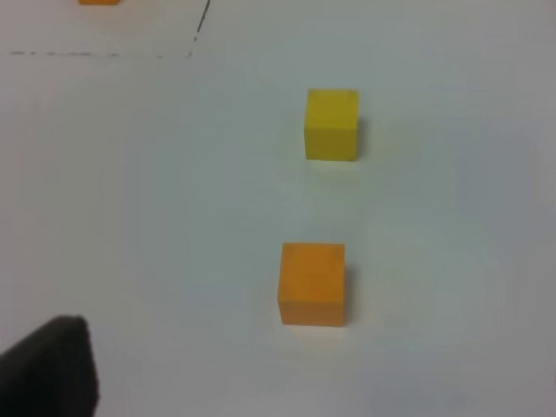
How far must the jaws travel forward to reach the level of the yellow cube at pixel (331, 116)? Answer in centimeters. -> 31.8 centimeters.
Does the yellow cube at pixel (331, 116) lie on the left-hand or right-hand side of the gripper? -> Right.
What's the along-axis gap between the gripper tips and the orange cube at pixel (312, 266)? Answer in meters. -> 0.213 meters.
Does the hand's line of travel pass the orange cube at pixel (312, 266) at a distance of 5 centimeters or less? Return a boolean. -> False
